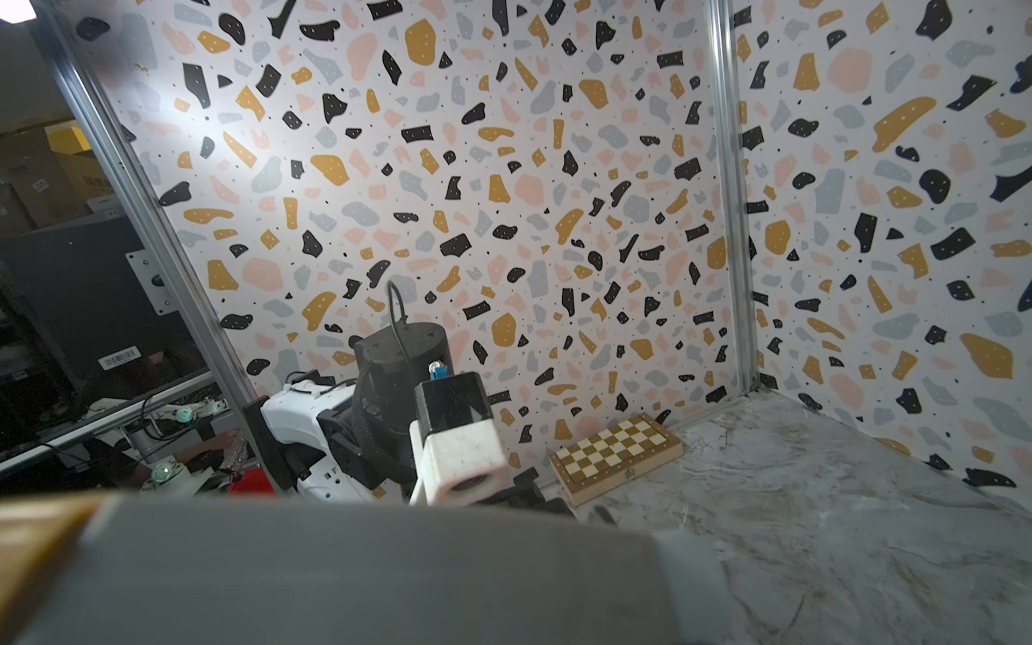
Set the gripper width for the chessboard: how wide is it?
11.2 cm
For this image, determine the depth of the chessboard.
72.5 cm
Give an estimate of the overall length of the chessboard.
24.2 cm
